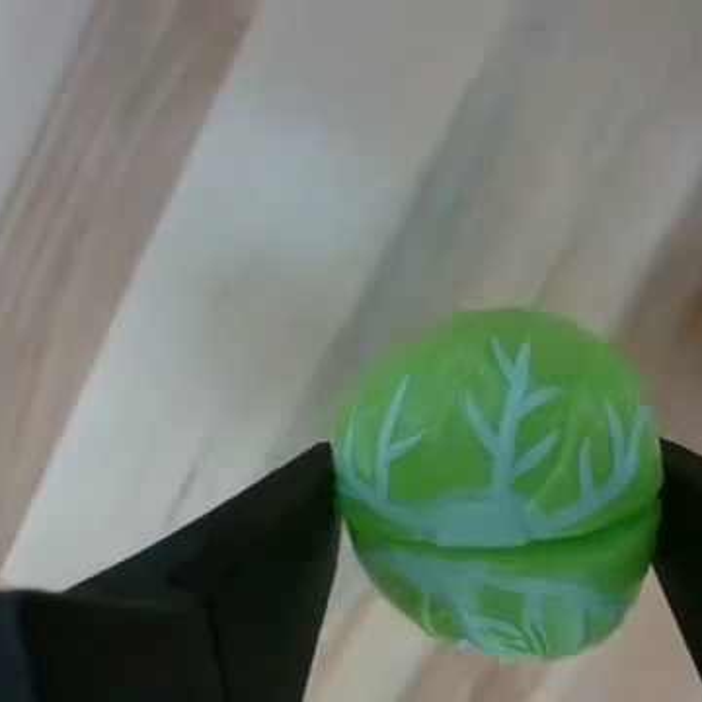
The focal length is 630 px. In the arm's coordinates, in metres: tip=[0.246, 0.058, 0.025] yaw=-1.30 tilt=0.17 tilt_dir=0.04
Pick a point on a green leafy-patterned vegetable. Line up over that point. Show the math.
Green leafy-patterned vegetable: pixel (498, 490)
Going straight down, the gripper lands at: (485, 466)
Gap right in the image: about -0.001 m
Gap up in the image: about 0.005 m, ignoring height (the point only appears below the landing spot because of the viewpoint)
Image right, in the arm's axes = (cos(yaw), sin(yaw)) = (cos(-1.30), sin(-1.30)) = (0.267, -0.964)
Image up, in the arm's axes = (-sin(yaw), cos(yaw)) = (0.964, 0.267)
Move = gap right * image right + gap up * image up = -0.001 * (0.267, -0.964) + 0.005 * (0.964, 0.267) = (0.005, 0.002) m
New position = tip + move = (0.246, 0.058) + (0.005, 0.002) = (0.251, 0.060) m
Distance to move = sqrt(0.005^2 + 0.002^2) = 0.005 m
Lined up before the move (within 0.02 m)? 0.005 < 0.02, so yes
